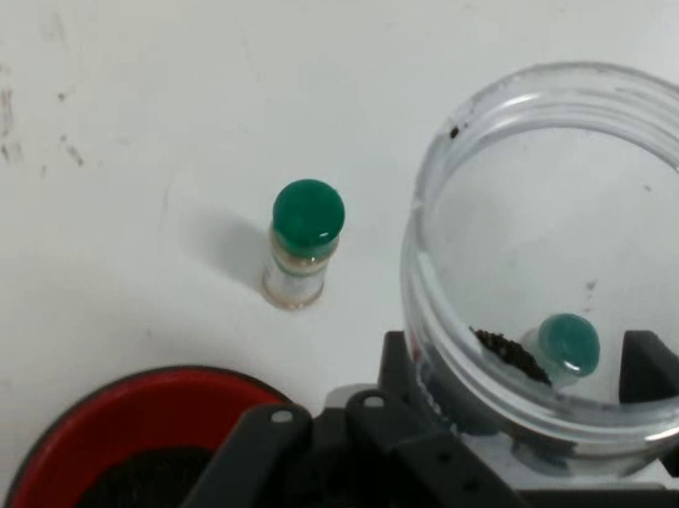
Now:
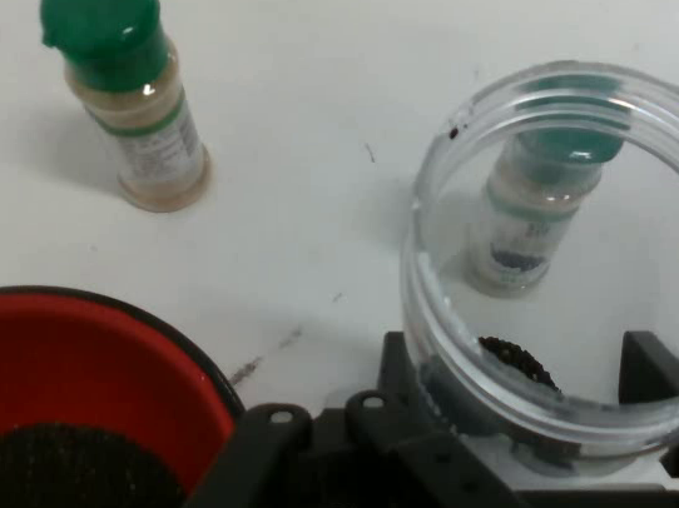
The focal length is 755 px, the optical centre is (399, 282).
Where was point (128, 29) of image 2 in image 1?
[323, 234]
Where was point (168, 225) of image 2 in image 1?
[287, 320]
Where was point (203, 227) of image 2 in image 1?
[309, 326]
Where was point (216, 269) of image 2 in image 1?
[313, 358]
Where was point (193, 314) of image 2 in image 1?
[293, 387]
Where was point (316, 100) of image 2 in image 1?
[400, 250]
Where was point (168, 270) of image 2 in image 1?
[282, 352]
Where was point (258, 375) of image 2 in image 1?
hidden
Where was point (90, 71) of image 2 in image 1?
[293, 249]
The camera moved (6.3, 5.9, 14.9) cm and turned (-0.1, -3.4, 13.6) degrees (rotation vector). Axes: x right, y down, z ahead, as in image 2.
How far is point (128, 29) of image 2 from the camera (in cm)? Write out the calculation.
Same point in image 1: (323, 234)
Lens distortion: small
Without the rotation = (323, 234) rotated by (0.1, 3.4, -13.6) degrees = (358, 247)
Shift in x = 358 − 128 = 230 px
Pixels from centre = 358 − 399 = -41 px
Depth = (focal length × move right − pixels from centre × move ahead) / shift = (755 × 6.3 − (-41) × 14.9) / 230 = (4756.5 − (-610.9)) / 230 = 5367.4 / 230 = 23.3 cm
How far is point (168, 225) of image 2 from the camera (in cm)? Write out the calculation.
Same point in image 1: (287, 320)
Lens distortion: small
Without the rotation = (287, 320) rotated by (0.1, 3.4, -13.6) degrees = (344, 338)
Shift in x = 344 − 168 = 176 px
Pixels from centre = 344 − 399 = -55 px
Depth = (focal length × move right − pixels from centre × move ahead) / shift = (755 × 6.3 − (-55) × 14.9) / 176 = (4756.5 − (-819.5)) / 176 = 5576 / 176 = 31.7 cm
